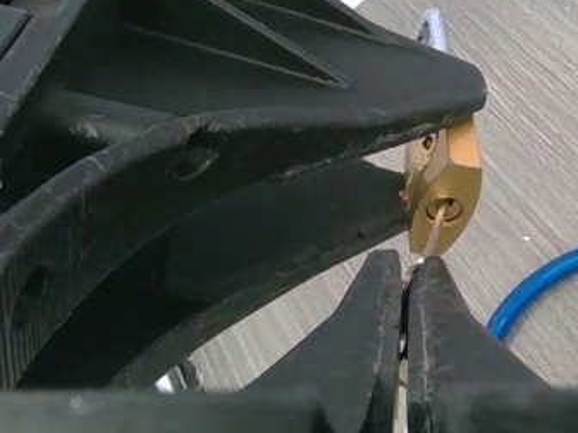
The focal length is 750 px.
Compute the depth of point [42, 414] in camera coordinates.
0.037 m
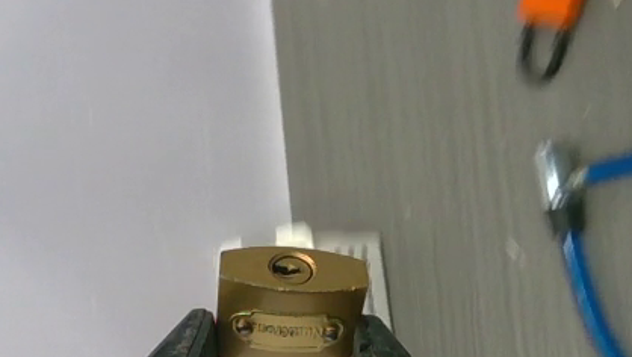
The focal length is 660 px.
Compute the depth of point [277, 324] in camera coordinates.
0.128 m
